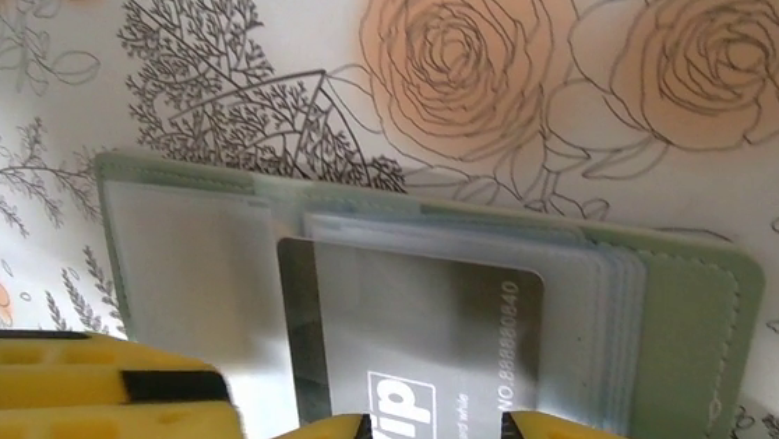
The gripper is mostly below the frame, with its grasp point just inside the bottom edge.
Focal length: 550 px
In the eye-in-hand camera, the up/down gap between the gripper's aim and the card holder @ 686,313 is 0.9 in up.
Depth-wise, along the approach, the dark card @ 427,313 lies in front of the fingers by 0.7 in.
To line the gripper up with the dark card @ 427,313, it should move 0.1 in to the left and 0.5 in up.
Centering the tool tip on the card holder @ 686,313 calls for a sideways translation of 1.6 in to the right.
